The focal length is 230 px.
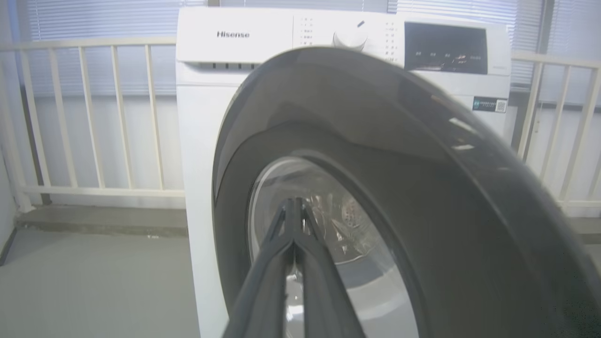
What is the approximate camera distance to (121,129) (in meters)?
1.099

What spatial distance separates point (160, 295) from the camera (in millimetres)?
832

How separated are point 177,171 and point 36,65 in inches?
31.51

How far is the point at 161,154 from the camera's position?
1.161 metres

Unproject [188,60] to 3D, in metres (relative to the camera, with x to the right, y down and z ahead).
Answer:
(-0.179, -0.168, 0.377)

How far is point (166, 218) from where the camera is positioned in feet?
4.154

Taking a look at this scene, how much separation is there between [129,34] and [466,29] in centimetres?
124.4

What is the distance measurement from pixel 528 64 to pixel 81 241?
2.377m

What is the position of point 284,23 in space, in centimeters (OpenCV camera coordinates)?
(-2.4, -22.8, 37.7)

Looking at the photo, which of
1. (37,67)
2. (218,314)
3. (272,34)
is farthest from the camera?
(37,67)

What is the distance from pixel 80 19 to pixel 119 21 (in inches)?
7.19

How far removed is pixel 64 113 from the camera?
109.3cm

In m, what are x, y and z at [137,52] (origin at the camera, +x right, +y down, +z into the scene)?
(-0.718, -0.499, 1.025)

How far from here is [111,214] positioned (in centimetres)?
128.4

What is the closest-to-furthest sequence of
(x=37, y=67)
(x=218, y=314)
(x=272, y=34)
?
1. (x=272, y=34)
2. (x=218, y=314)
3. (x=37, y=67)

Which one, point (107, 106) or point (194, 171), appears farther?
point (107, 106)

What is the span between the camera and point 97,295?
0.815 metres

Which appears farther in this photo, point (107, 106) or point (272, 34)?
point (107, 106)

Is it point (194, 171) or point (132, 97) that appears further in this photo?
point (132, 97)

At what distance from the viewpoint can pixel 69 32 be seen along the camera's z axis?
3.253 ft

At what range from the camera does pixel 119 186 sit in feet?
3.993

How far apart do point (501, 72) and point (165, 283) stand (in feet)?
3.841

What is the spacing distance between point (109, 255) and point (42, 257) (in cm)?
30.4
